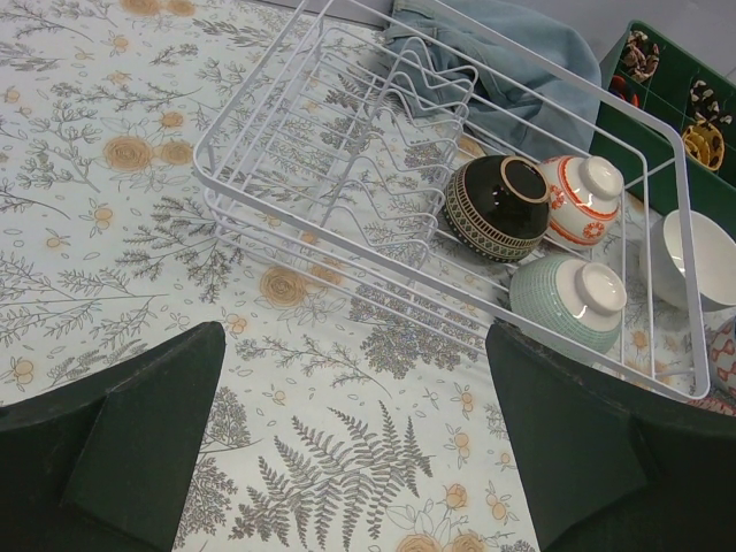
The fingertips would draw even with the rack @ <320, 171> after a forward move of 29.1 centimeters.
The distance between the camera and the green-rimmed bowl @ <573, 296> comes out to 38.6 centimeters.
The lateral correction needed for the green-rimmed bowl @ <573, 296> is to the right.
